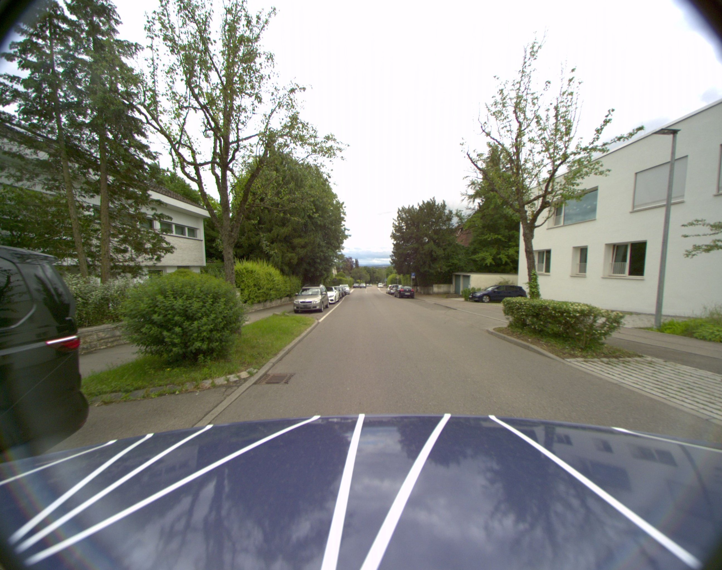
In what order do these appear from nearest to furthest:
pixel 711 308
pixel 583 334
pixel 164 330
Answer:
pixel 164 330
pixel 583 334
pixel 711 308

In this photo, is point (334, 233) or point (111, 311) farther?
point (334, 233)

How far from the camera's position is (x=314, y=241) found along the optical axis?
69.7ft

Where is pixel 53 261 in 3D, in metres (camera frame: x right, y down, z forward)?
(-9.54, -0.81, 7.83)

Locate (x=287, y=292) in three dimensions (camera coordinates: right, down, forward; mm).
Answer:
(-5968, 411, 20085)

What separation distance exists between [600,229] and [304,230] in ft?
71.6

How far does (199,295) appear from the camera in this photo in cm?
453

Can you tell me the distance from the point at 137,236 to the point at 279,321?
5.68 meters

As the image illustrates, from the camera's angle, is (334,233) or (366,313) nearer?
(366,313)

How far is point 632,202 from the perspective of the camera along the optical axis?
41.8 ft

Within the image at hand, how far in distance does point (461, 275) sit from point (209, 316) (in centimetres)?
2811

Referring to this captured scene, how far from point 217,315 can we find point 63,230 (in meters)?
8.11

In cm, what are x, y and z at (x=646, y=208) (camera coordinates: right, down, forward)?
(1361, -380, 1214)

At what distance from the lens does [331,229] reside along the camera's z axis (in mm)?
26653

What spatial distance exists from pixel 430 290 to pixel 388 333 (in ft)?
82.8

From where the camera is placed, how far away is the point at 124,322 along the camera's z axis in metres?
3.93

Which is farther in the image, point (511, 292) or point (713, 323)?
point (511, 292)

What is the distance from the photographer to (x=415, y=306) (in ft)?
59.9

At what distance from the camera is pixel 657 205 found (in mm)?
11736

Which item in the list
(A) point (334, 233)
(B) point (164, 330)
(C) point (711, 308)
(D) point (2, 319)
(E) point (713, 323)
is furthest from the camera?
(A) point (334, 233)

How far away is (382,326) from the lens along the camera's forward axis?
951 cm

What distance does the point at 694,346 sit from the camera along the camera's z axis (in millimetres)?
6375

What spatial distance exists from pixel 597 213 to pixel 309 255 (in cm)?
1880
